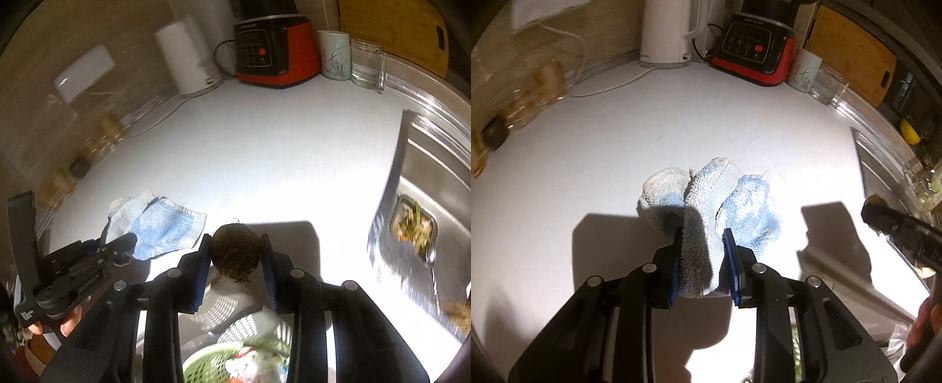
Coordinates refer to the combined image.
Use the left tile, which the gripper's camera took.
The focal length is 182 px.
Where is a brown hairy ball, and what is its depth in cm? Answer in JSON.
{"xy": [235, 253], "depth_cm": 10.0}
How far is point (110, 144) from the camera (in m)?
0.468
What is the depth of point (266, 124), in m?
0.302
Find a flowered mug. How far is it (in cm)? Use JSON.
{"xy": [334, 56], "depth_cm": 30.0}
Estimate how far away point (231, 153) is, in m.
0.281
